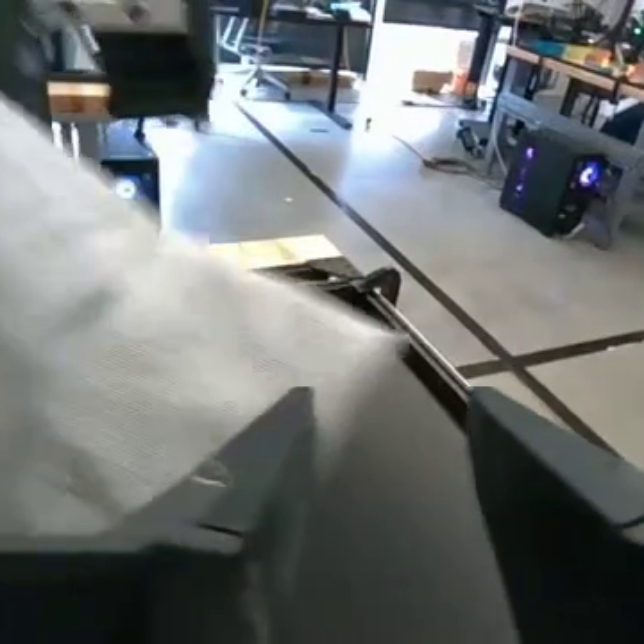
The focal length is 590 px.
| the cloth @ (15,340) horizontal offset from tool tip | 9 centimetres to the left |
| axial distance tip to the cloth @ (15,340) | 3 centimetres |
